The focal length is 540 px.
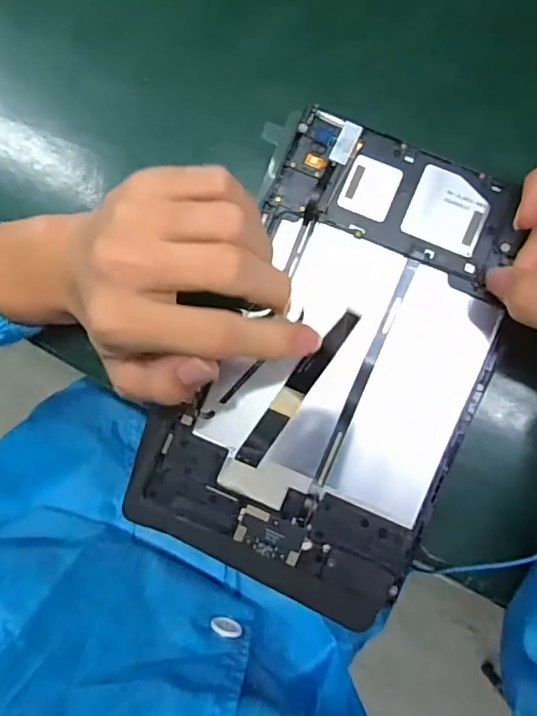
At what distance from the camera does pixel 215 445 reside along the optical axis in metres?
0.306

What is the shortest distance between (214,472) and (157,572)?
103mm

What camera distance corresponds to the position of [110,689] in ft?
0.850

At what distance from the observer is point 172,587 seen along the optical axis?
0.358 metres

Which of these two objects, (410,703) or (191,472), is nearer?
(191,472)

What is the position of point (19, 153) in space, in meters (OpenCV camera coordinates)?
(-0.157, -0.130, 0.341)

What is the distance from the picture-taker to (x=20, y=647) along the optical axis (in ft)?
0.857

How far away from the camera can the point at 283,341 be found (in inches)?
9.38

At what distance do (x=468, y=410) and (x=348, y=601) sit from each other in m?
0.122

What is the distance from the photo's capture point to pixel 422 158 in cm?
30.2

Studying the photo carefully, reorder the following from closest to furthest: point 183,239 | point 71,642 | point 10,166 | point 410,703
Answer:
point 183,239 < point 71,642 < point 10,166 < point 410,703

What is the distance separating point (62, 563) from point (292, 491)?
0.442 feet

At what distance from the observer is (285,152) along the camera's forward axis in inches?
12.08

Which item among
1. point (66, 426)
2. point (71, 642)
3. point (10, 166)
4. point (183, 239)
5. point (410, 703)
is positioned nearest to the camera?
point (183, 239)

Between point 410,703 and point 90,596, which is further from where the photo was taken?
point 410,703

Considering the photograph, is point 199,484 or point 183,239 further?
point 199,484

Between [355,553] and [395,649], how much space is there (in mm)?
865

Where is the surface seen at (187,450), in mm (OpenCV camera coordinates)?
(-45, 50, 304)

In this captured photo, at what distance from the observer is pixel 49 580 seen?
29.4 centimetres

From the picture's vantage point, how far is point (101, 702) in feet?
0.825

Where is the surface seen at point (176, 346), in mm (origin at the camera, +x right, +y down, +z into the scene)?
(-38, -5, 226)

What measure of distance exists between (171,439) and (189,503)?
3.7 cm

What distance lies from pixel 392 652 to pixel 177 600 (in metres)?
0.831
